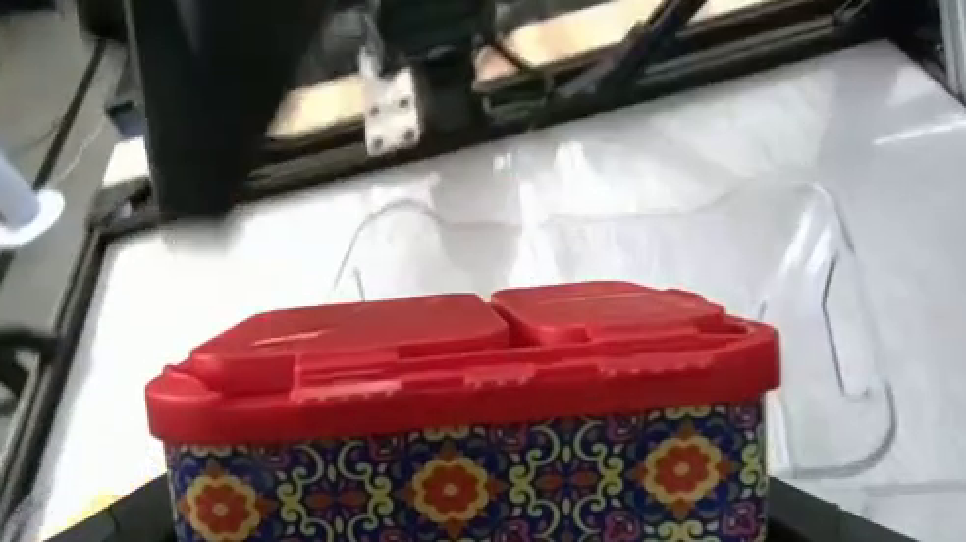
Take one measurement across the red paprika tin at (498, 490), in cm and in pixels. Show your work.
Actual size ≈ 5.8 cm
Edge pixels: (173, 490), (766, 490)
Size in the image = 766 - 173 = 593 px
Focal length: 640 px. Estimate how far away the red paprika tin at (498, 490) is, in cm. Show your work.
Depth = focal length × actual size / size in the image = 640 × 5.8 / 593 = 6.3 cm
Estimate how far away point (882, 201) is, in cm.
42.3
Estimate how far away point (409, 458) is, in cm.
6.1
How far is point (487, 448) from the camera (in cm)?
6.1
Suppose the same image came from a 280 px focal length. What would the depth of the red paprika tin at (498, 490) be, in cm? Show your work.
Depth = focal length × actual size / size in the image = 280 × 5.8 / 593 = 2.7 cm
